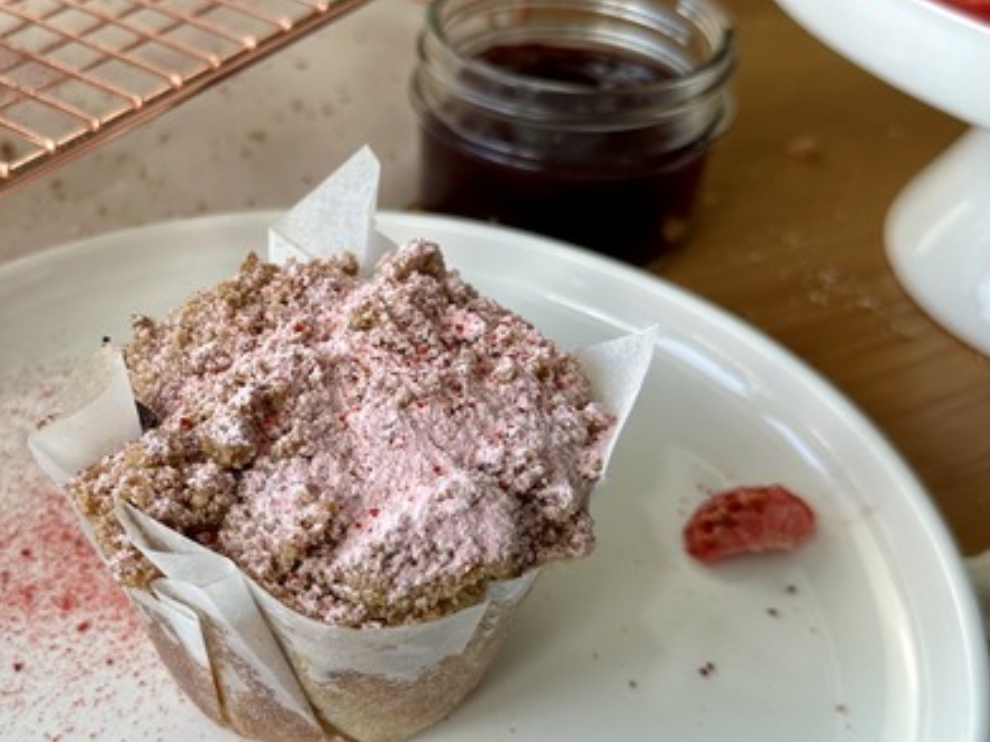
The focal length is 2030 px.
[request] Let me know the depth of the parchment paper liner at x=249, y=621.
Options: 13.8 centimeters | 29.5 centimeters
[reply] 29.5 centimeters
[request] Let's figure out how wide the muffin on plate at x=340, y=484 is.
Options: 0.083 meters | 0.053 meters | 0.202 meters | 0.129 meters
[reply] 0.083 meters
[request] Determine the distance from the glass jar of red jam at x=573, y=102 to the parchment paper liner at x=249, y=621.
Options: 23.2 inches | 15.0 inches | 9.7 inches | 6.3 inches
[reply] 6.3 inches
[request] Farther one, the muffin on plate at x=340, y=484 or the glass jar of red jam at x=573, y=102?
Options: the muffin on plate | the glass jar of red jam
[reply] the glass jar of red jam
